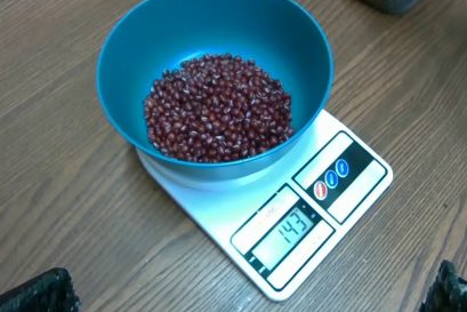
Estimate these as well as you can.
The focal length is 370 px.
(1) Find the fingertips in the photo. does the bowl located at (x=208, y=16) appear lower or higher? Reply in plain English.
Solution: In the photo, the bowl located at (x=208, y=16) appears higher than the fingertips.
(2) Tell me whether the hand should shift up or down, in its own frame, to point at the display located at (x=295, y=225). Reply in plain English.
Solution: It's down.
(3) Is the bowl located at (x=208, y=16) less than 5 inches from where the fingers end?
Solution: no
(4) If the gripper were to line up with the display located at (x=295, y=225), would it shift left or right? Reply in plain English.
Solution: The answer is right.
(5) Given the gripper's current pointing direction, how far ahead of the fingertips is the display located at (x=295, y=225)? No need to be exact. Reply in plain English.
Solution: Looks like 7 inches.
